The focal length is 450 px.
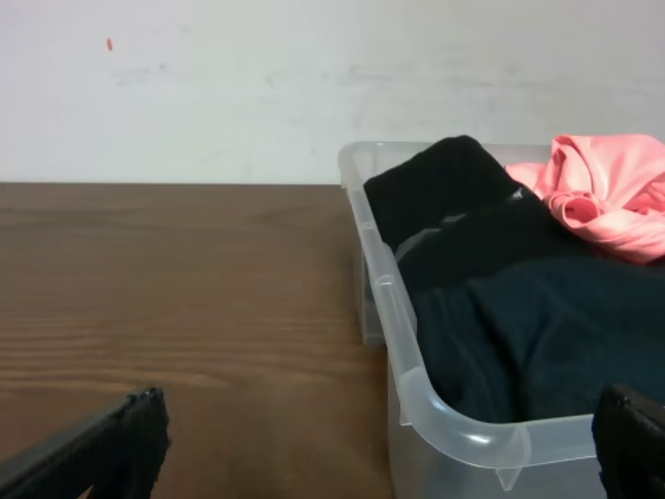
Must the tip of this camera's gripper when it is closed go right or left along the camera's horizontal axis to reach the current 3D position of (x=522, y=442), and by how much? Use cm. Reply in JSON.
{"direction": "right", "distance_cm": 5.2}

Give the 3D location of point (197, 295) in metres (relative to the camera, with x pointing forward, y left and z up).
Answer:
(0.409, 0.118, -0.041)

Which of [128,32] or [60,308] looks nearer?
[60,308]

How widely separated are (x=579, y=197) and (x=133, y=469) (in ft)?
0.851

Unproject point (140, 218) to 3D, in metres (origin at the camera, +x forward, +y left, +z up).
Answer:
(0.532, 0.217, 0.036)

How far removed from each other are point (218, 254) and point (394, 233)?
21.9cm

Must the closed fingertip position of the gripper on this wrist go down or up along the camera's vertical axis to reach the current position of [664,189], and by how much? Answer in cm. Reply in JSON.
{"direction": "up", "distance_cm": 7.2}

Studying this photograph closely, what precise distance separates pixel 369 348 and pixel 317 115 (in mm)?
343

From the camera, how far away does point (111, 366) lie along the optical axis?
337mm

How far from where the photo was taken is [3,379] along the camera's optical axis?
12.83 inches

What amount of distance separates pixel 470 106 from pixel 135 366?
49.6 centimetres

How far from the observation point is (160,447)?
0.316 ft

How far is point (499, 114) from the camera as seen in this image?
595 mm

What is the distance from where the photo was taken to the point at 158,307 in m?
0.395

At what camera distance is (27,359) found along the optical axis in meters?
0.341

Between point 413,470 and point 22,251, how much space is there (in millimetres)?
431

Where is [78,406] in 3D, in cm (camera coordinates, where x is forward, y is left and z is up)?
(30.5, 16.4, -10.2)

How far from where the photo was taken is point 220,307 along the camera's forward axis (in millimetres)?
396

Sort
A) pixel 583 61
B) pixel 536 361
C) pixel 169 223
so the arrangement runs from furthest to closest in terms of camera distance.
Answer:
pixel 583 61 → pixel 169 223 → pixel 536 361

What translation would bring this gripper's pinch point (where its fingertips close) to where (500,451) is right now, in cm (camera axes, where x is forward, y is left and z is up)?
(4.0, -4.5, -2.8)

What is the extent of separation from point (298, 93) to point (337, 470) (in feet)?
1.468

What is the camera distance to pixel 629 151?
329 mm

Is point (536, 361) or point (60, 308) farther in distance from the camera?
point (60, 308)

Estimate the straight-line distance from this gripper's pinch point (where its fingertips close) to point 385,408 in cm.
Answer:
22.5

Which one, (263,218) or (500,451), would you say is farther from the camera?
(263,218)

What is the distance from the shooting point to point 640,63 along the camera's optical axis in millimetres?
568

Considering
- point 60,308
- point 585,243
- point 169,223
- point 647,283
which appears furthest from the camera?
point 169,223
